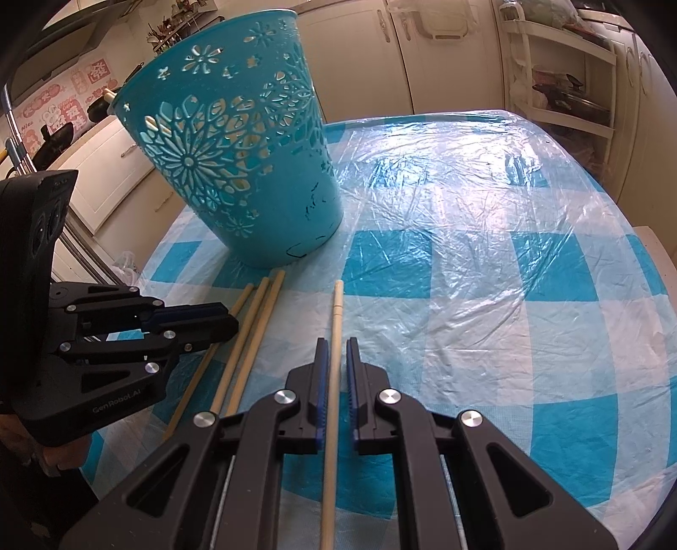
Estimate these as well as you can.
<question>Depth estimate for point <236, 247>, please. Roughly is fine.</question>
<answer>17 cm</answer>
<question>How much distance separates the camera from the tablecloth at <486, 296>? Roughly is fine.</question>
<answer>12 cm</answer>
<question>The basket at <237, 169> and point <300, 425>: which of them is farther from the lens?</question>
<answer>the basket at <237, 169></answer>
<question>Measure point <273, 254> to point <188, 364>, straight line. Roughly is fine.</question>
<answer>10 cm</answer>
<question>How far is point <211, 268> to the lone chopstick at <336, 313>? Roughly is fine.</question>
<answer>13 cm</answer>
